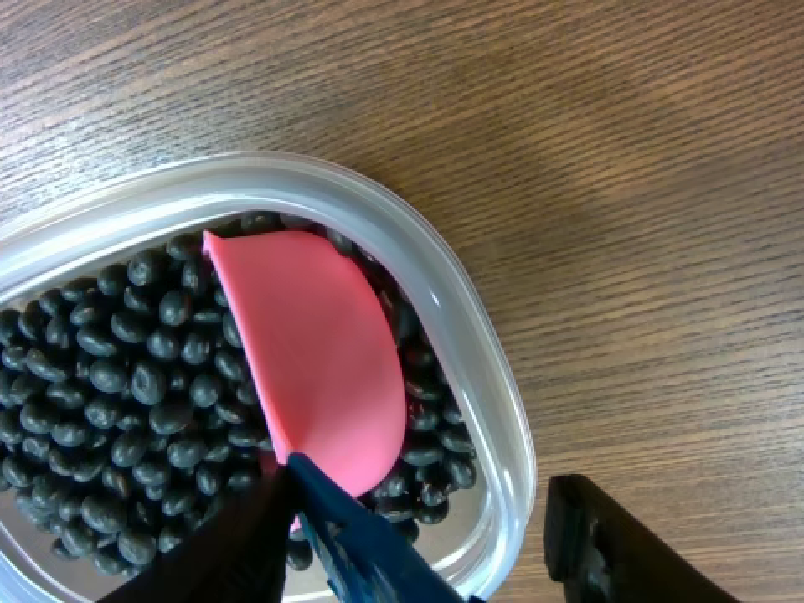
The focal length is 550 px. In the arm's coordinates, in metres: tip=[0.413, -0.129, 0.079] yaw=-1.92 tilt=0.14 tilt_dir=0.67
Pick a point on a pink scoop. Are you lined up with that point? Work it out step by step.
Pink scoop: at (315, 332)
Where the gripper would land: (447, 382)
Offset right in the image ~ -0.028 m
Offset up in the image ~ 0.018 m
Image right, in the arm's axes = (cos(yaw), sin(yaw)) = (cos(-1.92), sin(-1.92)) = (-0.342, -0.940)
Image up, in the arm's axes = (-sin(yaw), cos(yaw)) = (0.940, -0.342)
Move = offset right * image right + offset up * image up = -0.028 * (-0.342, -0.940) + 0.018 * (0.940, -0.342) = (0.026, 0.020) m
New position = tip + move = (0.413, -0.129) + (0.026, 0.020) = (0.439, -0.109) m
Length of the move = sqrt(0.026**2 + 0.020**2) = 0.033 m
Lined up (within 0.02 m)? 0.033 >= 0.02, so no
